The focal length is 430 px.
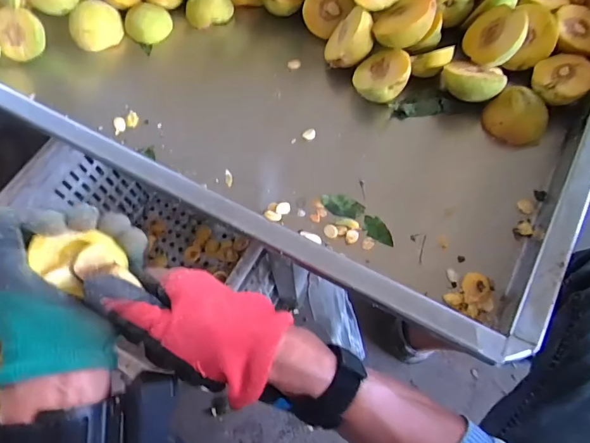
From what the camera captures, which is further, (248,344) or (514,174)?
(514,174)

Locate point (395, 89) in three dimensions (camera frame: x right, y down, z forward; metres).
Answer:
(0.105, -0.137, 0.450)

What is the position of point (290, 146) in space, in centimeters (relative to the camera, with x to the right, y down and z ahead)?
(-0.5, -7.9, 45.6)

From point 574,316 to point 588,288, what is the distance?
25 millimetres

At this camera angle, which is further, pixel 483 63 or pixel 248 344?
pixel 483 63

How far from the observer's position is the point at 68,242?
325 mm

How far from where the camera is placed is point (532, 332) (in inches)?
12.50

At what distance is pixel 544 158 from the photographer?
437 mm

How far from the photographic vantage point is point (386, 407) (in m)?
0.307

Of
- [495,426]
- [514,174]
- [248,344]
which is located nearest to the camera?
[248,344]

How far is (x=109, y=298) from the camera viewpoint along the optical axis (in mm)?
295

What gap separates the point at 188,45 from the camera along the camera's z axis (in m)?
0.598

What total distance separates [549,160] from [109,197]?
0.680 meters

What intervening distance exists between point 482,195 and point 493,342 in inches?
6.85

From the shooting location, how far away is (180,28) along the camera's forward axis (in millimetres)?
577

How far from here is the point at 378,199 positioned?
1.420 feet

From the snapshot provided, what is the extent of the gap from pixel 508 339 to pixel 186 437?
0.574m

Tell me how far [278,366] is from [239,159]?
0.764ft

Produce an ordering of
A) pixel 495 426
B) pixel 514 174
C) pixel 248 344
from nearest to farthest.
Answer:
pixel 248 344 → pixel 495 426 → pixel 514 174

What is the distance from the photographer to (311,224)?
0.419 meters

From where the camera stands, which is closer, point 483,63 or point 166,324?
point 166,324

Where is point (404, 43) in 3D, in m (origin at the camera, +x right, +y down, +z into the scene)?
(0.114, -0.185, 0.452)

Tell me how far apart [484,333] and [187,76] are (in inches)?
21.08
